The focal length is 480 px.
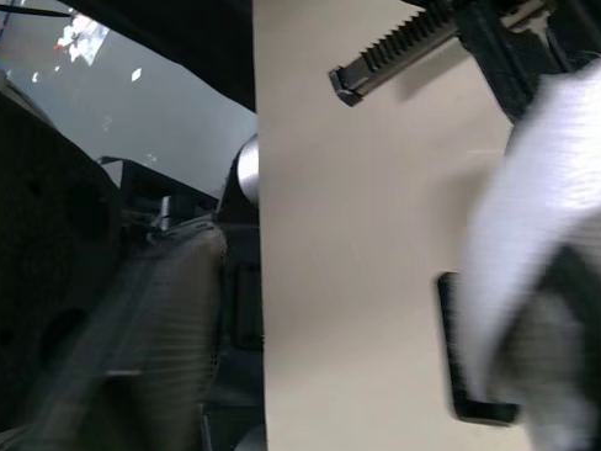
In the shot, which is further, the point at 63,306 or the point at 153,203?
the point at 153,203

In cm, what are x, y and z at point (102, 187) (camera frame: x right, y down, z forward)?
(-10.8, -2.1, 26.4)

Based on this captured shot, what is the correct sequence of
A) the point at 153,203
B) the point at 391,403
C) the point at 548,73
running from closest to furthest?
the point at 548,73 → the point at 391,403 → the point at 153,203

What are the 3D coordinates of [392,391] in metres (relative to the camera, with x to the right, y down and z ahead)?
(0.030, 0.055, 0.160)

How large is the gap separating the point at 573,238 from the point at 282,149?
16.0cm

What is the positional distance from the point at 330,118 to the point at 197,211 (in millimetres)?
436

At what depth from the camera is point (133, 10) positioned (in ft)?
2.308

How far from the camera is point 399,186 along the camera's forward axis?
0.176 meters

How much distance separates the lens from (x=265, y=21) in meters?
0.253

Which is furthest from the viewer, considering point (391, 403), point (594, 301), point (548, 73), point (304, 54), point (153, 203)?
point (153, 203)

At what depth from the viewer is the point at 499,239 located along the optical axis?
0.080m

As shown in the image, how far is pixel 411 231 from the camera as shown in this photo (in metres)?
0.169

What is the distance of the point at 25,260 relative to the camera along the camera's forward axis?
0.210m

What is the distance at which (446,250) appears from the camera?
15.9 centimetres

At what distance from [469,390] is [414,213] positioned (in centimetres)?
8.8

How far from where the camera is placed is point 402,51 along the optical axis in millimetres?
153

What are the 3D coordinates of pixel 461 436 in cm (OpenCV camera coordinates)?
(4.7, 6.2, 14.2)

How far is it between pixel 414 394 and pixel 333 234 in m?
0.067

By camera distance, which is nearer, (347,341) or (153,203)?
(347,341)

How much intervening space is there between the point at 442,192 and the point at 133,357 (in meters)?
0.124

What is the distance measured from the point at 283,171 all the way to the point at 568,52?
0.424ft

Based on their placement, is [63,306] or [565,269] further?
[63,306]

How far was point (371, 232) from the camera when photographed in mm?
180
